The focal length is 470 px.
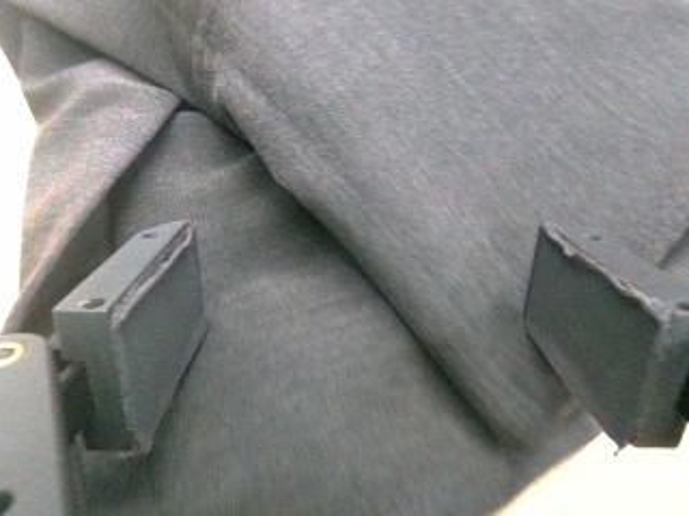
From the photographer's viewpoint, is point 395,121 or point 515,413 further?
point 395,121

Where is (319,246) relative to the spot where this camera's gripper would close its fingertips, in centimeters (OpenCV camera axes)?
(-1.6, -0.6, 3.5)

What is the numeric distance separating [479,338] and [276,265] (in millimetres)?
62

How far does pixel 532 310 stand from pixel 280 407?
2.57 inches

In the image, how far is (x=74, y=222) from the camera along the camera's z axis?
0.134m

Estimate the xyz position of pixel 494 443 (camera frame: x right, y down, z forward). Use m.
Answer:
(0.036, 0.044, 0.111)

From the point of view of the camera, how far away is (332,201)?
0.447ft

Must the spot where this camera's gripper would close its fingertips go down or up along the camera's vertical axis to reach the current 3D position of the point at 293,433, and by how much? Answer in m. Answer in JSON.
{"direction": "down", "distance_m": 0.037}

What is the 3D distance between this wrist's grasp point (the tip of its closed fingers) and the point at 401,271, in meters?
0.016

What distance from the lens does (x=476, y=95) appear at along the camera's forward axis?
0.166 m

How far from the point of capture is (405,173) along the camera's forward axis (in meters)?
0.143

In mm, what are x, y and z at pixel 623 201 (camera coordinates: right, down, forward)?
(90, -18, 152)

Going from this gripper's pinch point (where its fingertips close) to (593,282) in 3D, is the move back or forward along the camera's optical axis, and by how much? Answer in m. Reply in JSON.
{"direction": "back", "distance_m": 0.023}

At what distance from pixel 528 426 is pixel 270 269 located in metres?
0.081

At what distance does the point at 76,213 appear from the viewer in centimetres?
13.5

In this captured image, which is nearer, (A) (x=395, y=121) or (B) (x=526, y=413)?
(B) (x=526, y=413)

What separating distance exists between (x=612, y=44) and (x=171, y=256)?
17.8cm

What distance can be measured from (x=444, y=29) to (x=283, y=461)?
0.152 metres

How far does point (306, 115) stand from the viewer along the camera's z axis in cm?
14.9

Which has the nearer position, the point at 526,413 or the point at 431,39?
the point at 526,413

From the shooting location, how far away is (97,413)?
0.077m

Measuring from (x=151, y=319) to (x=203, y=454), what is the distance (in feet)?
0.114

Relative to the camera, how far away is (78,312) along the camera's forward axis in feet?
0.237

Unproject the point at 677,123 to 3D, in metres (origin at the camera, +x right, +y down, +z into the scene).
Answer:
(0.117, -0.047, 0.165)

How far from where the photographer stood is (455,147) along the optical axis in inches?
6.09
